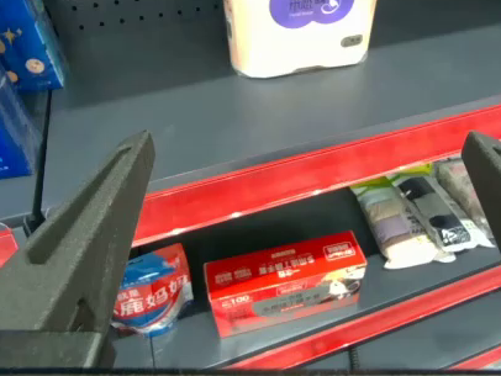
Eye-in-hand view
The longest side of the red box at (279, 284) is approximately 0.229 meters.
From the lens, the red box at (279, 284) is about 0.574 meters away.
